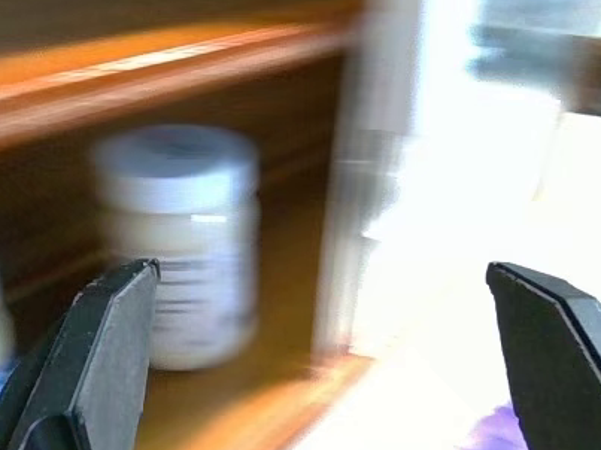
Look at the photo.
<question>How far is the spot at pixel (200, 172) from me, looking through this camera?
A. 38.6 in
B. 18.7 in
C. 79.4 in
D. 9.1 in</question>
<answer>D</answer>
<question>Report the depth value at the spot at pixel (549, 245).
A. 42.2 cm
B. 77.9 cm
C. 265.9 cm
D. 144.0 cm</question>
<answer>A</answer>
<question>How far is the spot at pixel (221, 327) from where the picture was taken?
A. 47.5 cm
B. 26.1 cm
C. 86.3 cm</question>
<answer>B</answer>
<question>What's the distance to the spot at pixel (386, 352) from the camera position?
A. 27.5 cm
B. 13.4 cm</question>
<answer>A</answer>
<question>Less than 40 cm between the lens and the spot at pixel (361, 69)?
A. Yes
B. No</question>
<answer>A</answer>
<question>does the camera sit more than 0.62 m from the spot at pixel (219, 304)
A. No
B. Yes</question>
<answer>A</answer>
